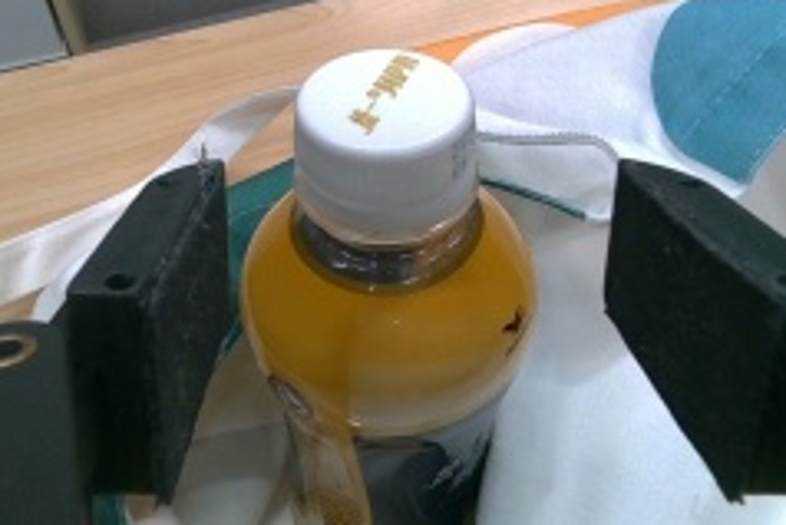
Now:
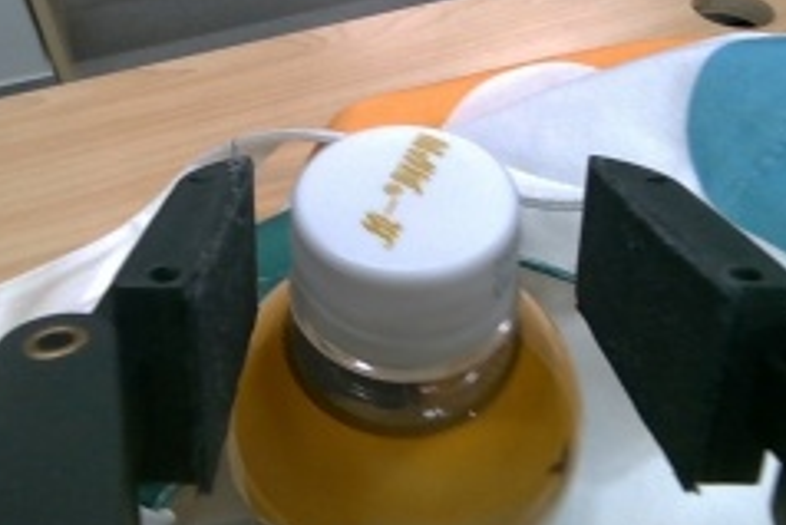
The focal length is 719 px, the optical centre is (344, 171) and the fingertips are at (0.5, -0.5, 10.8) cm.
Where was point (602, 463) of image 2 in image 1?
[571, 368]
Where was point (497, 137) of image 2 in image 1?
[485, 87]
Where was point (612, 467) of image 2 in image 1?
[579, 371]
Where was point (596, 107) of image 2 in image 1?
[574, 60]
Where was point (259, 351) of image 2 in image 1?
[265, 245]
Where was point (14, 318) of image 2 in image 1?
[47, 262]
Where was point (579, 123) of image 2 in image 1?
[558, 76]
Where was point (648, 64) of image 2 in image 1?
[621, 21]
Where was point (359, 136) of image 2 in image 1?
[350, 56]
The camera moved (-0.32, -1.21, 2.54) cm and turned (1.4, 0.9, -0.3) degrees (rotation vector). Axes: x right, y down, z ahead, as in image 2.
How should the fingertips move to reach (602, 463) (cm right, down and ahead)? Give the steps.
Same point in image 1: (571, 368)
Lens distortion: small
Corrected for the turn = (571, 368) rotated by (-1.4, -0.9, 0.3) degrees = (559, 387)
Parallax in y = 387 - 463 = -76 px
Pixels from centre = 387 - 171 = 216 px
Depth = (focal length * move down - pixels from centre * move ahead) / parallax = (719 * (-1.21) - 216 * 2.54) / (-76) = (-869.99 - 548.64) / (-76) = -1418.63 / (-76) = 18.7 cm
Right of the camera = (x - centre x) * depth / focal length = (602 - 344) * 18.7 / 719 = 6.7 cm
Down from the camera = (y - centre y) * depth / focal length = (463 - 171) * 18.7 / 719 = 7.6 cm
Offset = (right, down, depth) - fingertips = (6.7, 7.6, 18.7) - (0.5, -0.5, 10.8) = (6.2, 8.1, 7.9) cm
Between the fingers? no
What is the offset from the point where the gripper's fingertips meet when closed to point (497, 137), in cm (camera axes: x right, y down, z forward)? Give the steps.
Same point in image 1: (485, 87)
Lens distortion: small
Corrected for the turn = (485, 87) rotated by (-1.4, -0.9, 0.3) degrees = (473, 106)
Parallax in y = 106 - 137 = -31 px
Pixels from centre = 106 - 171 = -65 px
Depth = (focal length * move down - pixels from centre * move ahead) / parallax = (719 * (-1.21) - (-65) * 2.54) / (-31) = (-869.99 - (-165.1)) / (-31) = -704.89 / (-31) = 22.7 cm
Right of the camera = (x - centre x) * depth / focal length = (497 - 344) * 22.7 / 719 = 4.8 cm
Down from the camera = (y - centre y) * depth / focal length = (137 - 171) * 22.7 / 719 = -1.1 cm
Offset = (right, down, depth) - fingertips = (4.8, -1.1, 22.7) - (0.5, -0.5, 10.8) = (4.3, -0.6, 11.9) cm
Between the fingers? no
